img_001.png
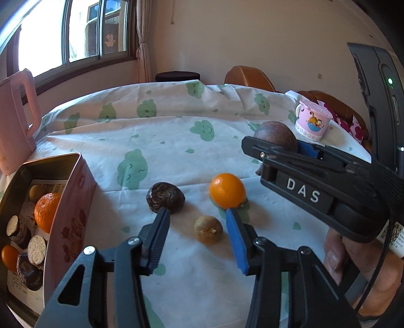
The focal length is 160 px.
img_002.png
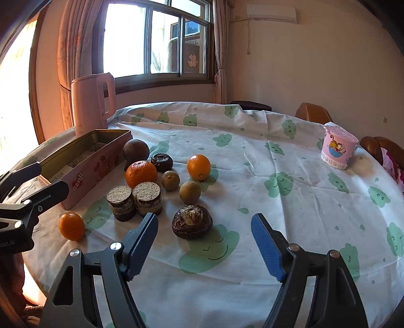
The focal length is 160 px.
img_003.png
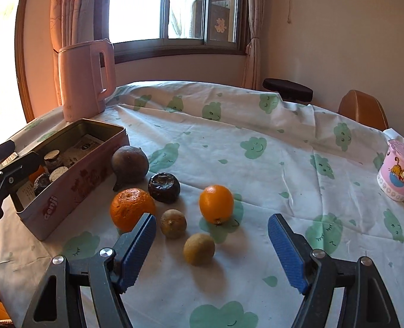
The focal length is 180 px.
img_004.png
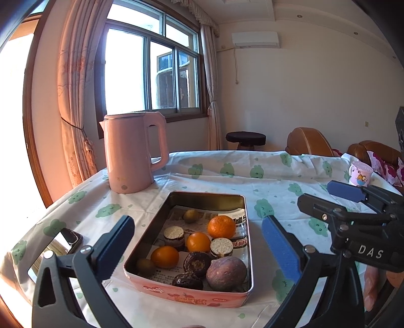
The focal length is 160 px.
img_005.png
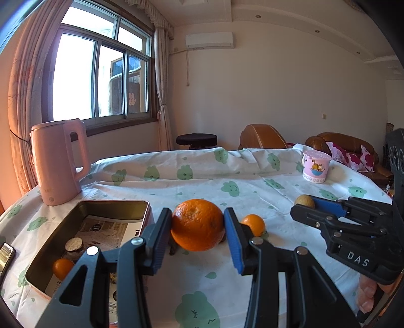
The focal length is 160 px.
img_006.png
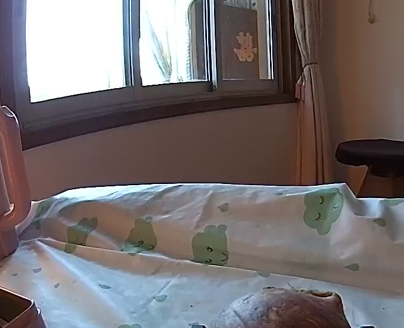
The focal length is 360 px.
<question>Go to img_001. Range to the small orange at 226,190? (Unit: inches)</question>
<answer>about 5.8 inches</answer>
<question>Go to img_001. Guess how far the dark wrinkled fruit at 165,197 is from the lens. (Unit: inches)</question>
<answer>about 5.5 inches</answer>
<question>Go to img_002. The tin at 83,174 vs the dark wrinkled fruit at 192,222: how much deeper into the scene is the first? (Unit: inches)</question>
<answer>about 1.7 inches</answer>
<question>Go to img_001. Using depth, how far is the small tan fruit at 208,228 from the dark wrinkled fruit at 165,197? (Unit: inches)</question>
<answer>about 1.9 inches</answer>
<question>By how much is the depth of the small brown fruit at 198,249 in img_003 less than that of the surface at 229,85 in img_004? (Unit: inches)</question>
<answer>86.4 inches</answer>
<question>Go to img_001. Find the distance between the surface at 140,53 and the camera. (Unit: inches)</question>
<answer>about 61.5 inches</answer>
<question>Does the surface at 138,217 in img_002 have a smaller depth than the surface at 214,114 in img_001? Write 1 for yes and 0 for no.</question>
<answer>1</answer>
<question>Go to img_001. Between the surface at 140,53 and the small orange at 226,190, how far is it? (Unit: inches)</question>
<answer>about 92.1 inches</answer>
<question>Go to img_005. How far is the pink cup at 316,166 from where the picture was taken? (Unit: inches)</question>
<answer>about 14.2 inches</answer>
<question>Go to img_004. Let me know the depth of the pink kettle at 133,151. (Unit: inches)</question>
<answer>about 14.9 inches</answer>
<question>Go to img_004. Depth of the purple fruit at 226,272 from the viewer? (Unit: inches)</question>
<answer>about 5.4 inches</answer>
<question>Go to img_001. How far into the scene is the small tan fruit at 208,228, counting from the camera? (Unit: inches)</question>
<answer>about 4.8 inches</answer>
